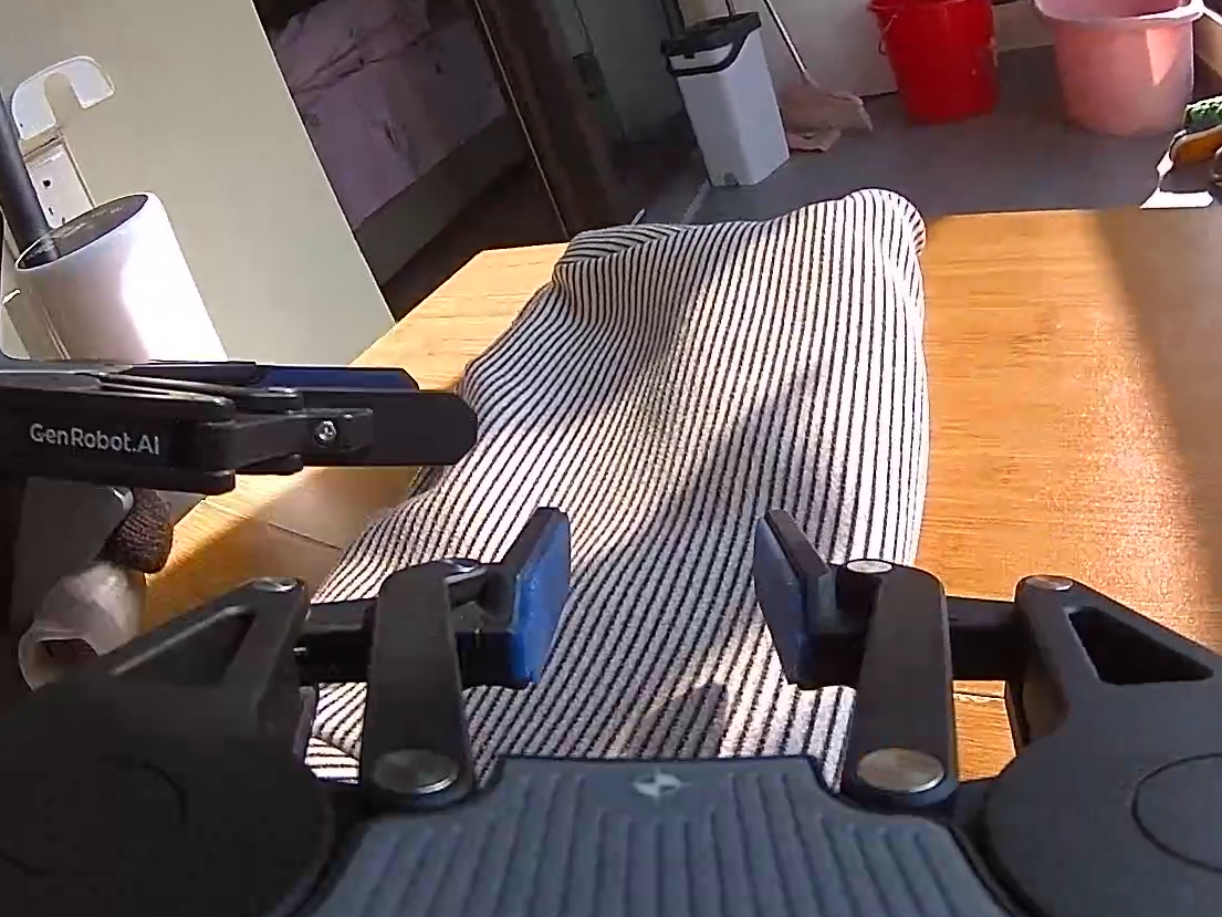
how far away is the red bucket at [938, 47] from the camera in this shot
Give it in meters. Return JSON. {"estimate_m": 1.88}
Estimate the true distance between the white bin at [717, 62] and the striped garment at [692, 381]. Give it in meters. Return JSON. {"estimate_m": 1.68}
Determine the length of the white bin at [717, 62]. Give it in meters. Return JSON. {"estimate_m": 0.41}
Work out how far the red bucket at [938, 47] is from the pink tub at [1123, 62]. Give it in meters. Return JSON. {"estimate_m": 0.49}
